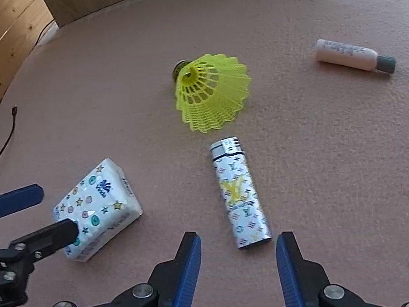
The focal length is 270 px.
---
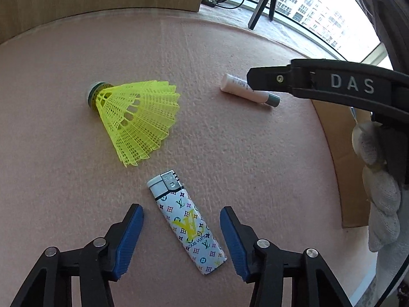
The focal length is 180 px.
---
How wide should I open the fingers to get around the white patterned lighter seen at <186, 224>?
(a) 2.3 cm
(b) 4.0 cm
(a) 2.3 cm
